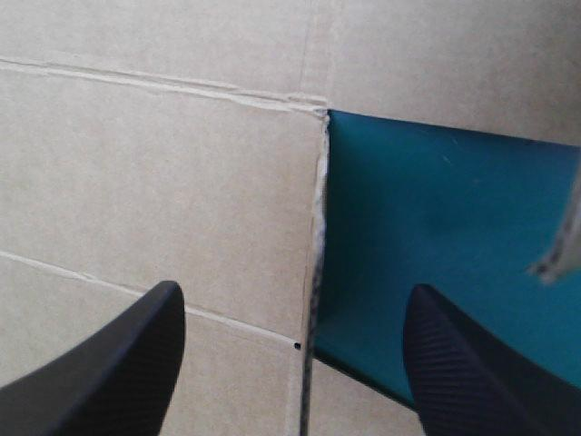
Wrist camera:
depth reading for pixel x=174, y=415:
9.4 in.
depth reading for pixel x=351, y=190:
6.4 in.
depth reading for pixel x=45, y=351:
10.2 in.
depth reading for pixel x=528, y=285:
5.9 in.
